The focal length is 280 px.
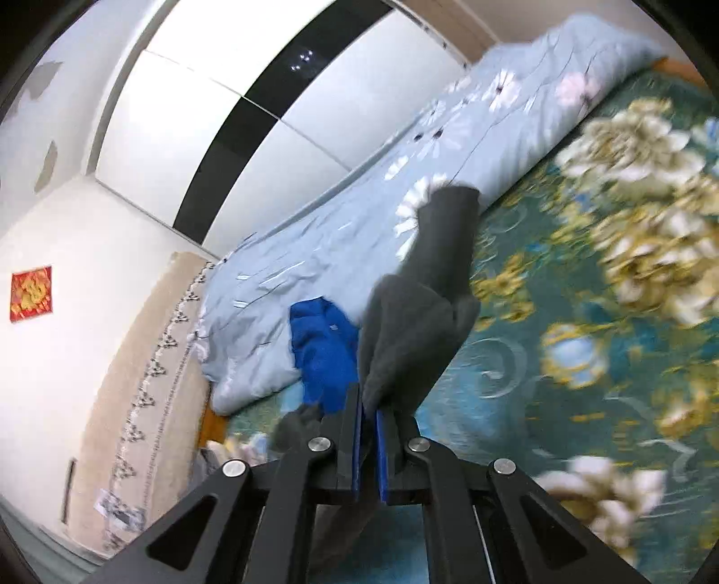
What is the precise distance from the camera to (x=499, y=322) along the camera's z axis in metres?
0.332

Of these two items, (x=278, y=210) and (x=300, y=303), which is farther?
(x=278, y=210)

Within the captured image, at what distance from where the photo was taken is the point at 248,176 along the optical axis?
144.3cm

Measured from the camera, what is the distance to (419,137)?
2.480 ft

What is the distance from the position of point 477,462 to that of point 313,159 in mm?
1667

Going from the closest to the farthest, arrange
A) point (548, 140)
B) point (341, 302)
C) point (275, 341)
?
point (548, 140)
point (341, 302)
point (275, 341)

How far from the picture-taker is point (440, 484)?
0.187 ft

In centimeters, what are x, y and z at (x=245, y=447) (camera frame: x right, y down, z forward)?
(-35.5, 39.9, 69.8)

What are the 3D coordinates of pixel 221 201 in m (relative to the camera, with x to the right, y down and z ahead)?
(-0.939, -0.743, 1.524)

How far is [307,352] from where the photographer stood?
1.909 feet

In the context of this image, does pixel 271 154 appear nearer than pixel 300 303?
No

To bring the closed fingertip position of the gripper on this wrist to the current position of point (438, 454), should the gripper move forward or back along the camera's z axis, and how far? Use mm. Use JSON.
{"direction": "back", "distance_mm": 59}

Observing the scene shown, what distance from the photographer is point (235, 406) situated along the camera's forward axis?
91.7cm

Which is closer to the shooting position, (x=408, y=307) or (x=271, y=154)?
(x=408, y=307)

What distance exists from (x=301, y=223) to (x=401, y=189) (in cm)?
60.0

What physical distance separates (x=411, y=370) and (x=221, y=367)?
114.7cm

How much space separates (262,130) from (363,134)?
60.4 centimetres

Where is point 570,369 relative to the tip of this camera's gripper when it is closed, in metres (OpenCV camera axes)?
(0.216, 0.022, 0.095)

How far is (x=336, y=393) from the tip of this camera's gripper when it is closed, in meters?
0.355

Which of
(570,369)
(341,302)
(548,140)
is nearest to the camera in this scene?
(570,369)

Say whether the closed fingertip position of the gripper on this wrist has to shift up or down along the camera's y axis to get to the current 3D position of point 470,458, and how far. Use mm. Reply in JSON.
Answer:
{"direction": "down", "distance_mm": 130}

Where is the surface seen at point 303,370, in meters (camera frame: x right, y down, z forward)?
(-0.138, 0.128, 0.603)

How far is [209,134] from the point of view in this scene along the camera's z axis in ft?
3.954

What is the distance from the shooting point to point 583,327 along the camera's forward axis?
231 millimetres

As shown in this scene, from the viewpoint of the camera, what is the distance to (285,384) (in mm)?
748

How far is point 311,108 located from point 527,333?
1.601 metres

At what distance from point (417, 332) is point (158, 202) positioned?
2.136 meters
